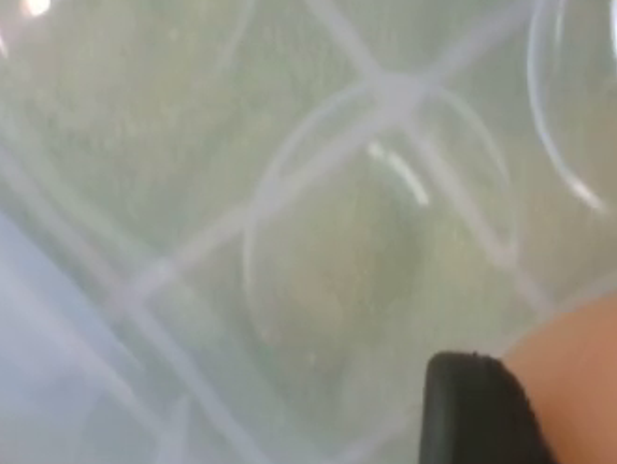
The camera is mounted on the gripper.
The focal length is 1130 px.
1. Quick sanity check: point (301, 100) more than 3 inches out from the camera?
yep
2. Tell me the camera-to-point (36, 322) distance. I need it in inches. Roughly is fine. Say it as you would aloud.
seven inches
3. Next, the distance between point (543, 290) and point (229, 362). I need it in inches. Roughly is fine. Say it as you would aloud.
two inches
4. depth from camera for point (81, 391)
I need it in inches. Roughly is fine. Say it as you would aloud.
seven inches
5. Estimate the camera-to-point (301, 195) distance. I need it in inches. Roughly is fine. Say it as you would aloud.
six inches
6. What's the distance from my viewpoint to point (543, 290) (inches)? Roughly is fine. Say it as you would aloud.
seven inches
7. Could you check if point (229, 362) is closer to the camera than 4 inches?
nope
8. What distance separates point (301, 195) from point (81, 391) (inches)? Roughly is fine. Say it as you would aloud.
two inches
